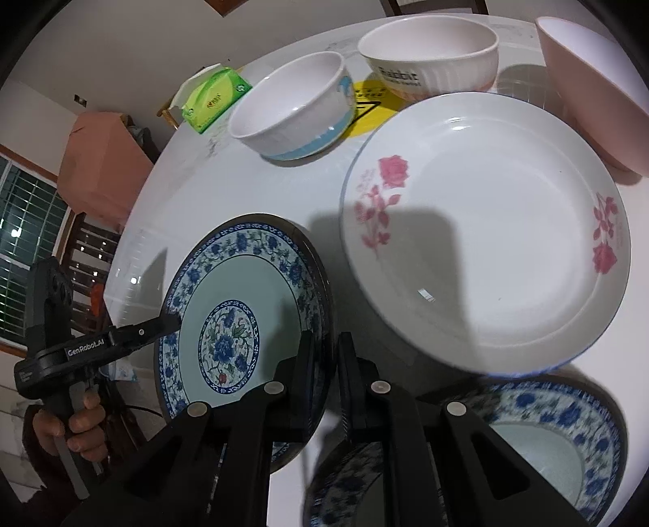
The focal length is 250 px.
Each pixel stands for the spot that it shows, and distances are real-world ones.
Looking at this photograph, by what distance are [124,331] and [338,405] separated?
171mm

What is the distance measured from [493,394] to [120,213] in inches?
95.33

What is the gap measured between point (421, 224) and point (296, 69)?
193mm

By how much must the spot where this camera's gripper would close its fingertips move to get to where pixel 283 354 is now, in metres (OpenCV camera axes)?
(-0.027, 0.015, 0.026)

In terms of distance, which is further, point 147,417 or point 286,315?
point 147,417

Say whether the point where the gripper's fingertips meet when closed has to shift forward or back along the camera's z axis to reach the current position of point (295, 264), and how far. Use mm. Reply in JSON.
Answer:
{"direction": "forward", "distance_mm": 33}

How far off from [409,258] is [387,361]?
0.191ft

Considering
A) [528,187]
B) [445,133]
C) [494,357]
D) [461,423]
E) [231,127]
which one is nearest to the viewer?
[461,423]

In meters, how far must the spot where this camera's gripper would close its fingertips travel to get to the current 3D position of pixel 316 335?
0.007

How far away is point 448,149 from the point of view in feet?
0.452

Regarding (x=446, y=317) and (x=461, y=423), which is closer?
(x=461, y=423)

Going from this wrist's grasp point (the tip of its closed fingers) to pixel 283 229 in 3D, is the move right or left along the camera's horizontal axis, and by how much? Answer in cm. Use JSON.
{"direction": "left", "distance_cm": 2.9}

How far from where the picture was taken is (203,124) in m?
0.369

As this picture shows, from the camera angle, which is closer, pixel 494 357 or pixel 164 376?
pixel 494 357

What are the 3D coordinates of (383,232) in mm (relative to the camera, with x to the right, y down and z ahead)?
(34, -25, 139)

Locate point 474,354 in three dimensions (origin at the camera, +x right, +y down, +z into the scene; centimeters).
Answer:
(6.5, 3.4, 8.9)

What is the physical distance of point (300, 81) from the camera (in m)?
0.189

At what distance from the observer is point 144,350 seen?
266 mm

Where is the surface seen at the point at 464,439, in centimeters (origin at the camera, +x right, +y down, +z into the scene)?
(4.1, 4.7, 5.2)

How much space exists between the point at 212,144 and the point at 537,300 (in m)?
0.436

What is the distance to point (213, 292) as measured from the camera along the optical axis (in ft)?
0.690

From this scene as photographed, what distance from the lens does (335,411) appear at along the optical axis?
0.133m

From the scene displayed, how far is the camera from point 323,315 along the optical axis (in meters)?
0.129

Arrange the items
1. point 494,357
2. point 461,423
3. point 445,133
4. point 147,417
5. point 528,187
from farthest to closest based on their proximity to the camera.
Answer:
point 147,417, point 445,133, point 528,187, point 494,357, point 461,423

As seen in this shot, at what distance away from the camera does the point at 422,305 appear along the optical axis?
119mm

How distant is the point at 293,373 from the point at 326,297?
4.9 centimetres

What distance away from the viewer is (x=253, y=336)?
0.176 metres
